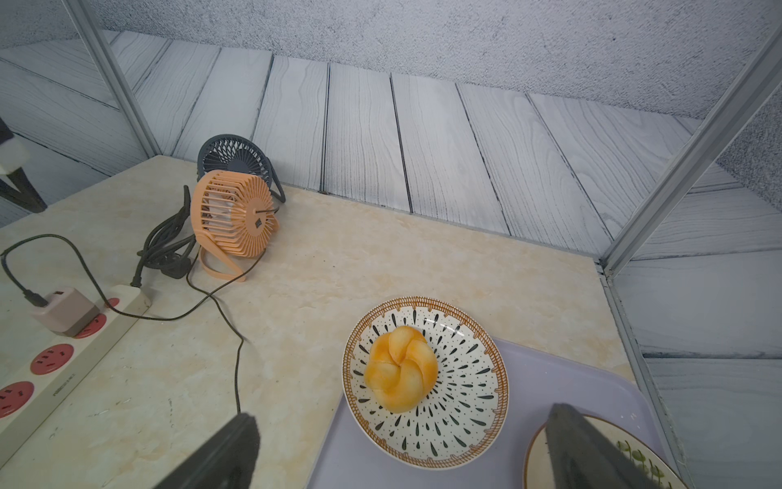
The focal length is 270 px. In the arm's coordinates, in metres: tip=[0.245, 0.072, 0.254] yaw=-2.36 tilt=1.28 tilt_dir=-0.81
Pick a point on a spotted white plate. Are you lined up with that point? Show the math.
Spotted white plate: at (465, 372)
Going straight down, the gripper lands: below the image
Offset right in the image ≈ 0.110 m
Offset up in the image ≈ 0.131 m
Image right, in the arm's axes = (cos(yaw), sin(yaw)) = (cos(-2.36), sin(-2.36)) = (-0.710, -0.704)
Image up, in the arm's axes = (-sin(yaw), cos(yaw)) = (0.704, -0.710)
Move = offset right · image right + offset up · image up = 0.110 · (-0.710, -0.704) + 0.131 · (0.704, -0.710) = (0.014, -0.170) m
Goal = tip + move = (0.245, 0.072) + (0.014, -0.170) = (0.259, -0.098) m
Length of the move = √(0.014² + (-0.170)²) = 0.171 m
Lined up (within 0.02 m)? 0.171 ≥ 0.02, so no
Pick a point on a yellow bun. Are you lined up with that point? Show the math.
Yellow bun: at (400, 372)
Going straight down, the gripper lands: below the image
Offset right in the image ≈ 0.022 m
Offset up in the image ≈ 0.113 m
Image right, in the arm's axes = (cos(yaw), sin(yaw)) = (cos(-2.36), sin(-2.36)) = (-0.710, -0.704)
Image up, in the arm's axes = (-sin(yaw), cos(yaw)) = (0.704, -0.710)
Move = offset right · image right + offset up · image up = 0.022 · (-0.710, -0.704) + 0.113 · (0.704, -0.710) = (0.064, -0.096) m
Goal = tip + move = (0.245, 0.072) + (0.064, -0.096) = (0.309, -0.024) m
Length of the move = √(0.064² + (-0.096)²) = 0.115 m
Lined up (within 0.02 m)? 0.115 ≥ 0.02, so no
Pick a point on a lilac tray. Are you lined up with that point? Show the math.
Lilac tray: at (549, 372)
Going straight down, the gripper lands: below the image
Offset right in the image ≈ 0.234 m
Offset up in the image ≈ 0.144 m
Image right, in the arm's axes = (cos(yaw), sin(yaw)) = (cos(-2.36), sin(-2.36)) = (-0.710, -0.704)
Image up, in the arm's axes = (-sin(yaw), cos(yaw)) = (0.704, -0.710)
Move = offset right · image right + offset up · image up = 0.234 · (-0.710, -0.704) + 0.144 · (0.704, -0.710) = (-0.065, -0.267) m
Goal = tip + move = (0.245, 0.072) + (-0.065, -0.267) = (0.180, -0.195) m
Length of the move = √((-0.065)² + (-0.267)²) = 0.275 m
Lined up (within 0.02 m)? 0.275 ≥ 0.02, so no
